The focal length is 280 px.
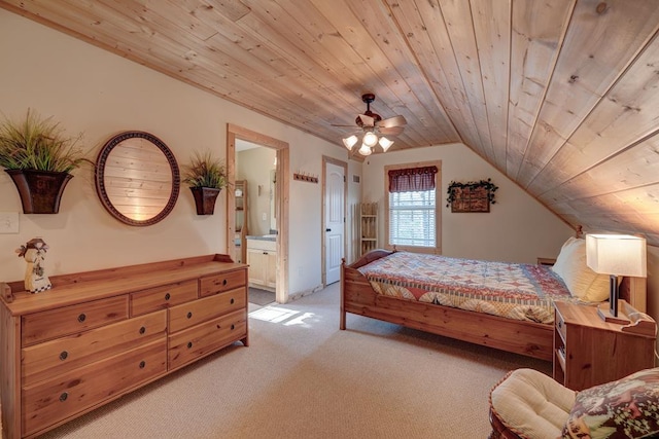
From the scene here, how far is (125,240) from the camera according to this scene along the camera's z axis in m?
2.33

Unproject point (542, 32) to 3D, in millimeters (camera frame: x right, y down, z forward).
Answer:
(732, -646, 961)

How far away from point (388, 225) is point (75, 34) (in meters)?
4.98

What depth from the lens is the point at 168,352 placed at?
2.17 meters

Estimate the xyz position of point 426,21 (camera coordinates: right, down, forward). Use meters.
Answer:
(0.54, -1.09, 1.54)

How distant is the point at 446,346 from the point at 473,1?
2.82m

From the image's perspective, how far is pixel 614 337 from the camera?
158cm

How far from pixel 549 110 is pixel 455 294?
169 centimetres

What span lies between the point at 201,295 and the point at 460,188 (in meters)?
4.40

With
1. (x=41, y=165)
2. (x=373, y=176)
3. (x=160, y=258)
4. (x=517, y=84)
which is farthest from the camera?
(x=373, y=176)

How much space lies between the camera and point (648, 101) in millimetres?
861

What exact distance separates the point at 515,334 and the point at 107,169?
3561mm

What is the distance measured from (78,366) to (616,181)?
3350mm

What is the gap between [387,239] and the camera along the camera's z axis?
5691 millimetres

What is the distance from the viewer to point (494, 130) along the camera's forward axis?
259 cm

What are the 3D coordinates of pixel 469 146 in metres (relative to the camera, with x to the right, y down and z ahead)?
(2.39, -1.25, 4.77)

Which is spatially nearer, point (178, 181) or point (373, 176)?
point (178, 181)

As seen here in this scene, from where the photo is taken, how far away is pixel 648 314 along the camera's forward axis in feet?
6.73

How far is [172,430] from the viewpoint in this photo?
1729mm

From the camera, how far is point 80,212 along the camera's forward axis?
6.91 feet

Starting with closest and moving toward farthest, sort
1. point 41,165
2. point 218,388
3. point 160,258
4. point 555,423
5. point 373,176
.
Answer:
1. point 555,423
2. point 41,165
3. point 218,388
4. point 160,258
5. point 373,176

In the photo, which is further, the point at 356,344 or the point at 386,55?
the point at 356,344

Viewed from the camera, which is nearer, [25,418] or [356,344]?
[25,418]
